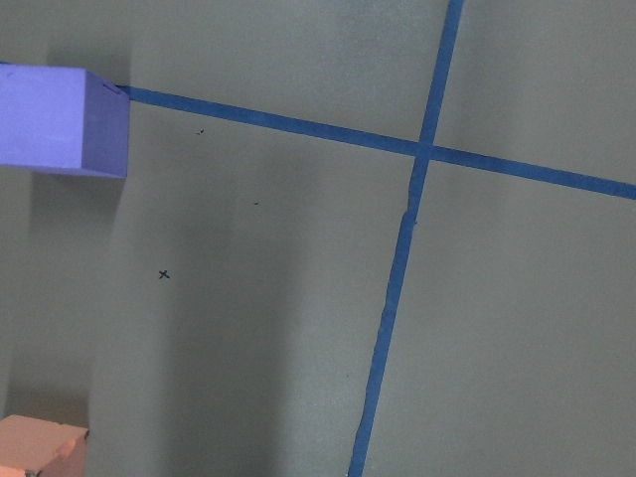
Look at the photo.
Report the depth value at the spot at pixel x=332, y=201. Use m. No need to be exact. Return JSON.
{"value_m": 0.33}

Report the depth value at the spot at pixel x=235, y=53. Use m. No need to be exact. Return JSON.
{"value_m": 0.33}

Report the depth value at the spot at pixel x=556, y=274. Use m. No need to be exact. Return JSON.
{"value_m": 0.33}

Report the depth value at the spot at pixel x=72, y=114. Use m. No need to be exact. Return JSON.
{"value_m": 0.27}

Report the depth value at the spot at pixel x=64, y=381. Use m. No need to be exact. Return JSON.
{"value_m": 0.34}

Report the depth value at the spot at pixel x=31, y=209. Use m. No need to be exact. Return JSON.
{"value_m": 0.33}

